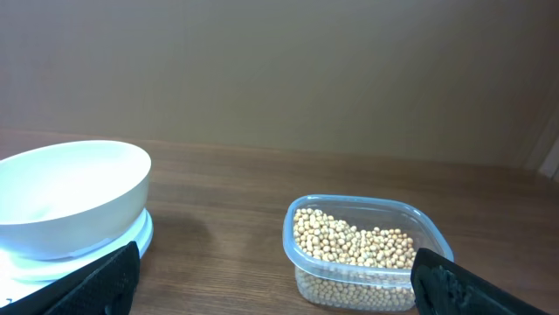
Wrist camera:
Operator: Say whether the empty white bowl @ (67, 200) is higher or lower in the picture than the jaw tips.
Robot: higher
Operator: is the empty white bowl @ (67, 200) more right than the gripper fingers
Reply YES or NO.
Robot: NO
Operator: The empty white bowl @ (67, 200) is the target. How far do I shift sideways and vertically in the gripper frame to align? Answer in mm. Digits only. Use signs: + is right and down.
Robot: (-264, 125)
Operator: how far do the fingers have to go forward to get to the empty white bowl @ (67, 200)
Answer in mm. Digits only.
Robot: 224
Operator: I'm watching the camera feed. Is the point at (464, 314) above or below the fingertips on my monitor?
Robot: below
